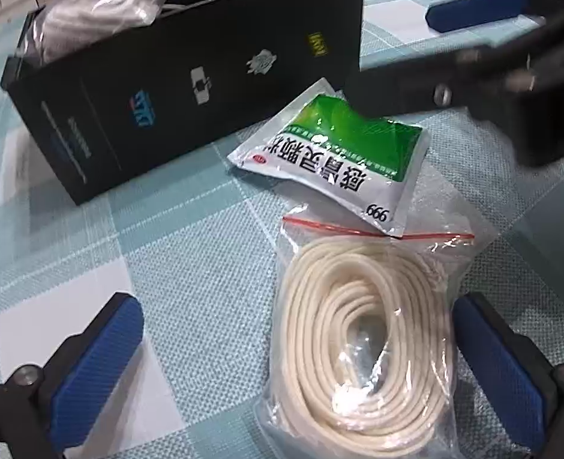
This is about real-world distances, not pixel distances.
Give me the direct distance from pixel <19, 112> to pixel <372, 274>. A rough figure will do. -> 15 cm.
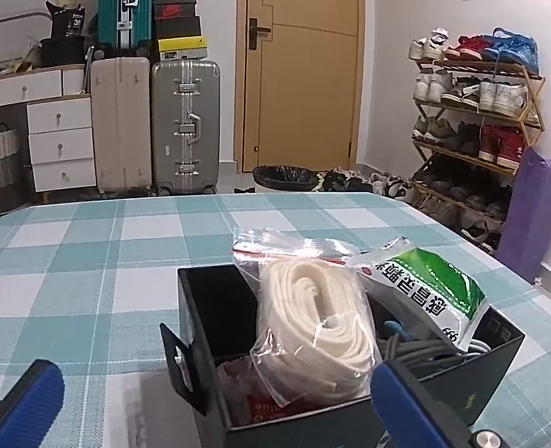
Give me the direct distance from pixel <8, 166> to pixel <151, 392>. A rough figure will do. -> 193 cm.
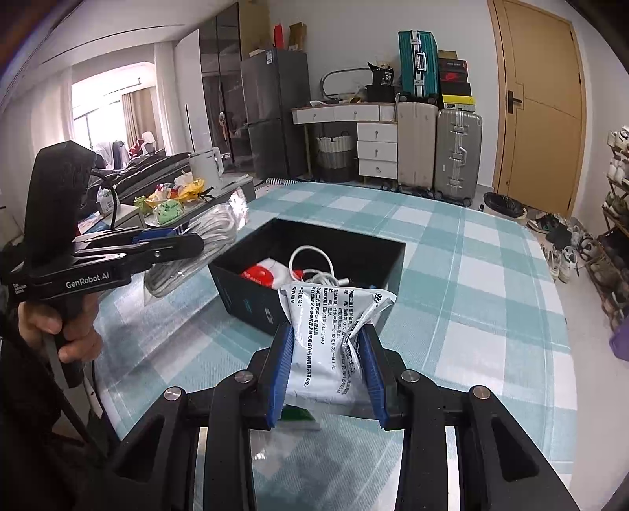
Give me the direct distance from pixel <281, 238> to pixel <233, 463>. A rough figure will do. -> 30 cm.
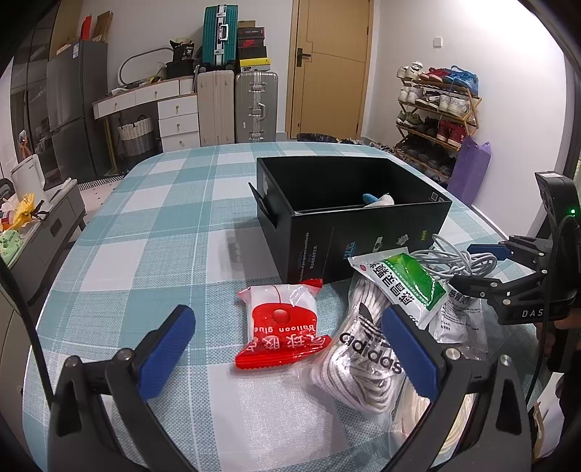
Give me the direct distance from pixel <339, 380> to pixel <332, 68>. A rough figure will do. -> 263 cm.
